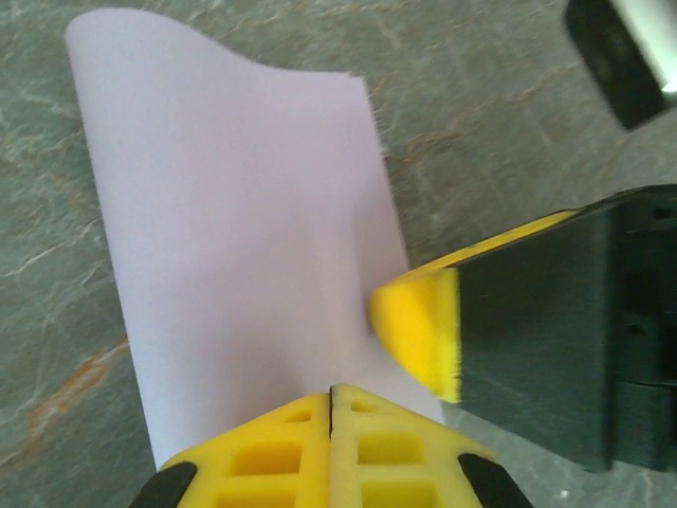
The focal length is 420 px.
Which has the larger depth value, pixel column 50, row 187 or pixel column 473, row 138? Answer in JSON.
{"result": "pixel column 473, row 138"}
Which is closer to the camera if you compare pixel column 372, row 416 and pixel column 44, row 233? Answer in JSON.
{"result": "pixel column 372, row 416"}
If I'm looking through this camera, how far away is pixel column 24, row 424 (cm)? Answer in JSON.
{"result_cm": 9.3}
What distance separates pixel column 482, row 79 from the camera (cm)? Answer in JSON.
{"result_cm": 17.8}
At what distance from the camera does pixel column 639, row 297 appear (cm)? Answer in JSON.
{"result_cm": 9.0}
How much distance lies between pixel column 372, row 416 and pixel column 44, row 233, point to point (cm)? Answer in JSON.
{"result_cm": 8.9}
